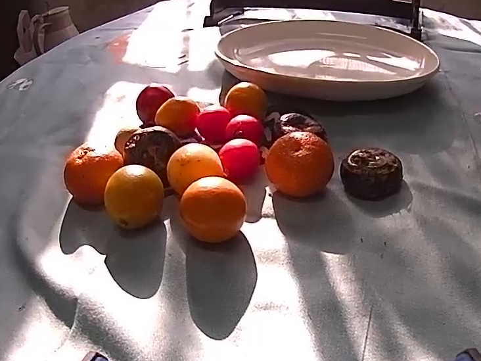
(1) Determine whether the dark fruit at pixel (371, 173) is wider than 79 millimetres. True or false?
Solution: false
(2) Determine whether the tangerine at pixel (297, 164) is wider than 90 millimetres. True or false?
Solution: false
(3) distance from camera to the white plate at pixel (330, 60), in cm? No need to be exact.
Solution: 46
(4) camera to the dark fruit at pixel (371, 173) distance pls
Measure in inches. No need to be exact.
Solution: 10
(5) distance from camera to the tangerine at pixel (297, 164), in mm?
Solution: 251
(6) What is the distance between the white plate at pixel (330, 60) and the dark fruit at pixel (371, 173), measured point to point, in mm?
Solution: 264
